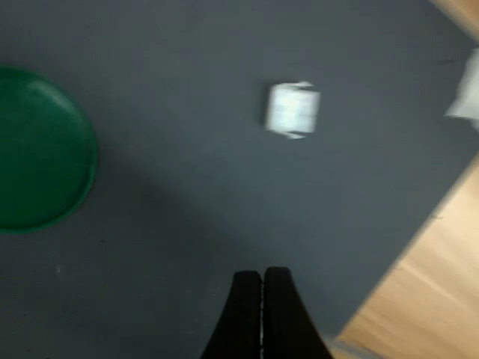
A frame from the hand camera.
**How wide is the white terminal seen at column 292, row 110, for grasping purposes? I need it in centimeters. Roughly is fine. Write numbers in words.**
three centimetres

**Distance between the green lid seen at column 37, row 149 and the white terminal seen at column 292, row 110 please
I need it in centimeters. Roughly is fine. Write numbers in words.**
fourteen centimetres

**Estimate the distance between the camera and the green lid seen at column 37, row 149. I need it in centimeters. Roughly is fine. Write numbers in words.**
twenty-four centimetres

